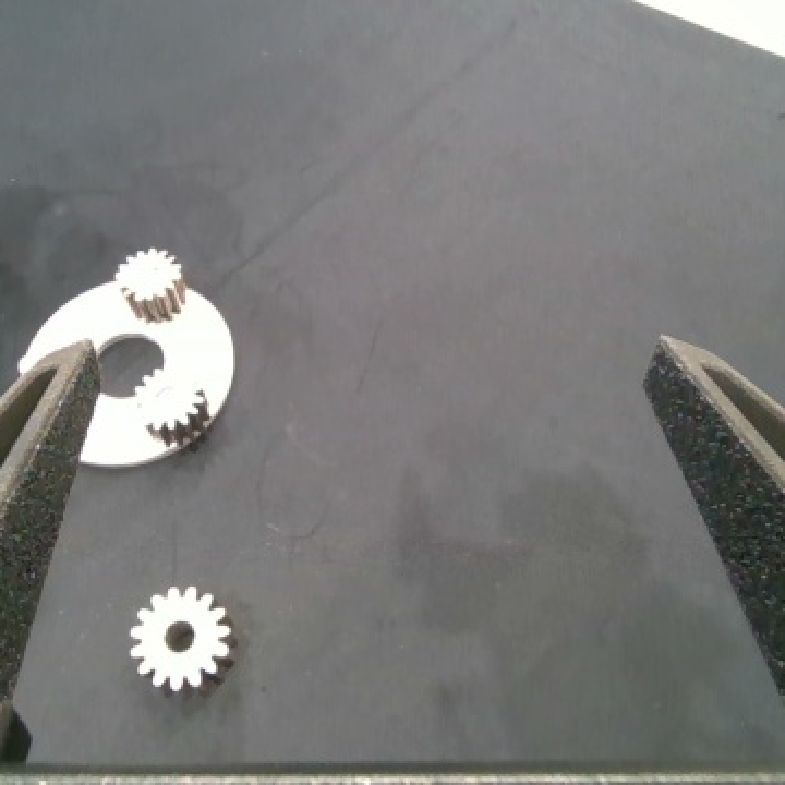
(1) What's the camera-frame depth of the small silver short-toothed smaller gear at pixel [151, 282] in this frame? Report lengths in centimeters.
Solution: ~45.9 cm.
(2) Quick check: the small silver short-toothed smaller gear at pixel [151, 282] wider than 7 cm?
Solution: No.
